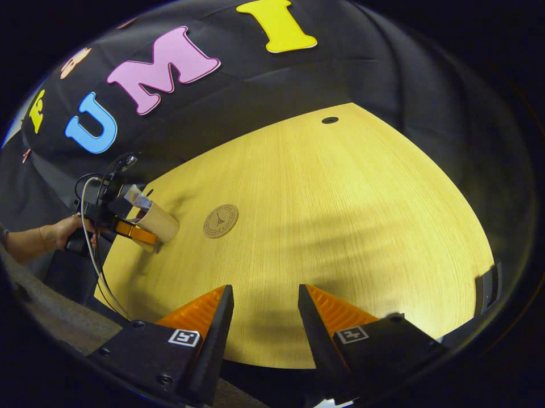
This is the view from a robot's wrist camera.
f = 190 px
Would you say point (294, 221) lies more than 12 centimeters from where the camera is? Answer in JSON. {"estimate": true}
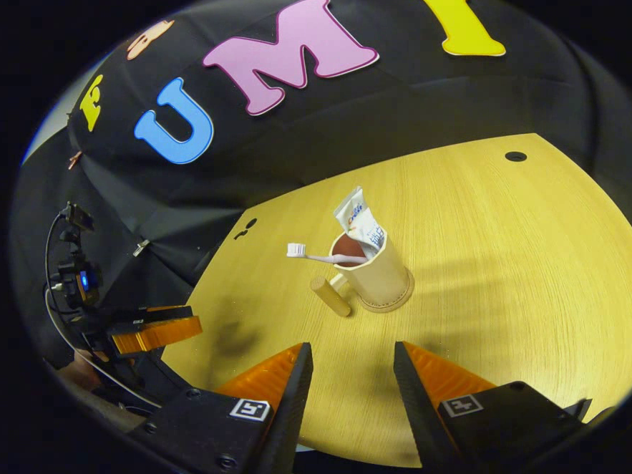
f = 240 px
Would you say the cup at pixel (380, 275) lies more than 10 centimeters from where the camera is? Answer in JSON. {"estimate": true}
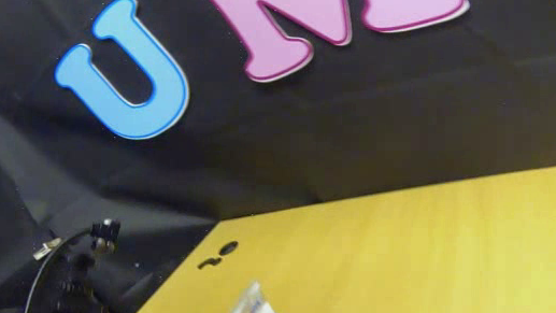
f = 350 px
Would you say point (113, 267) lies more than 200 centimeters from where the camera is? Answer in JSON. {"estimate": false}
